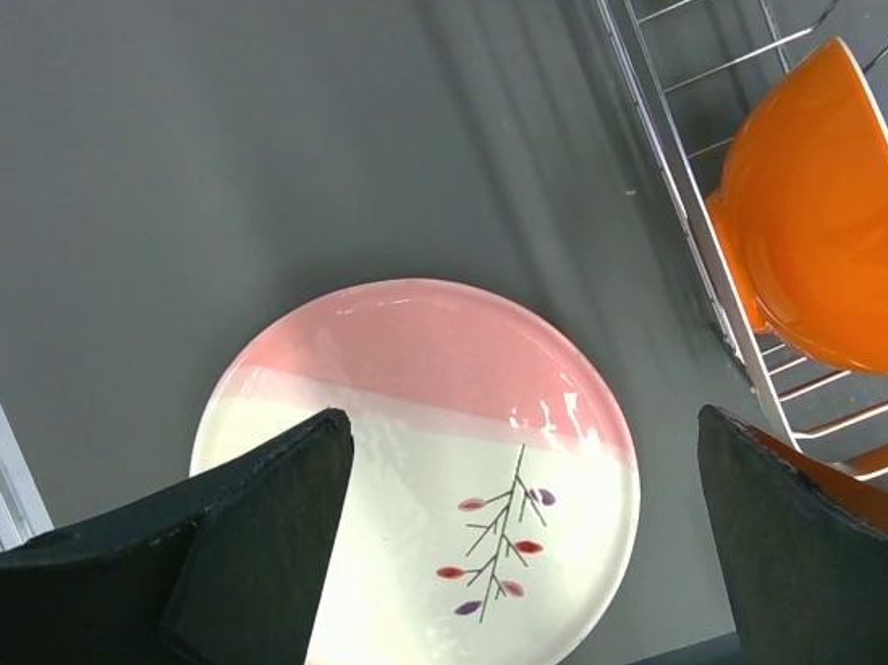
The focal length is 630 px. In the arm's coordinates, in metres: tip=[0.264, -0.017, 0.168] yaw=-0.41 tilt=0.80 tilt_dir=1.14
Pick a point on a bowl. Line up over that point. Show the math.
Bowl: pixel (812, 211)
Where the gripper would land: (521, 362)
Gap right in the picture ≈ 0.083 m
Gap up in the picture ≈ 0.053 m
Picture right, in the arm's axes = (cos(yaw), sin(yaw)) = (cos(-0.41), sin(-0.41)) = (0.917, -0.399)
Picture up, in the arm's axes = (-sin(yaw), cos(yaw)) = (0.399, 0.917)
Move = gap right · picture right + gap up · picture up = 0.083 · (0.917, -0.399) + 0.053 · (0.399, 0.917) = (0.097, 0.015) m
Target = tip + move = (0.264, -0.017) + (0.097, 0.015) = (0.361, -0.002) m
Distance to move = √(0.097² + 0.015²) = 0.098 m
Lined up to begin with (within 0.02 m)? 0.098 ≥ 0.02, so no
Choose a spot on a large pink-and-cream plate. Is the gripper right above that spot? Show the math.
Large pink-and-cream plate: pixel (486, 536)
Where the gripper would land: (521, 362)
Gap right in the picture ≈ -0.018 m
Gap up in the picture ≈ -0.084 m
Picture right, in the arm's axes = (cos(yaw), sin(yaw)) = (cos(-0.41), sin(-0.41)) = (0.917, -0.399)
Picture up, in the arm's axes = (-sin(yaw), cos(yaw)) = (0.399, 0.917)
Move = gap right · picture right + gap up · picture up = -0.018 · (0.917, -0.399) + (-0.084) · (0.399, 0.917) = (-0.050, -0.070) m
Target = tip + move = (0.264, -0.017) + (-0.050, -0.070) = (0.214, -0.087) m
Distance to move = √((-0.050)² + (-0.070)²) = 0.086 m
Lined up (within 0.02 m)? 0.086 ≥ 0.02, so no
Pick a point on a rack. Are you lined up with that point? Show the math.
Rack: pixel (697, 78)
Where the gripper would land: (521, 362)
Gap right in the picture ≈ 0.081 m
Gap up in the picture ≈ 0.128 m
Picture right, in the arm's axes = (cos(yaw), sin(yaw)) = (cos(-0.41), sin(-0.41)) = (0.917, -0.399)
Picture up, in the arm's axes = (-sin(yaw), cos(yaw)) = (0.399, 0.917)
Move = gap right · picture right + gap up · picture up = 0.081 · (0.917, -0.399) + 0.128 · (0.399, 0.917) = (0.125, 0.085) m
Target = tip + move = (0.264, -0.017) + (0.125, 0.085) = (0.389, 0.068) m
Distance to move = √(0.125² + 0.085²) = 0.151 m
Lined up (within 0.02 m)? 0.151 ≥ 0.02, so no
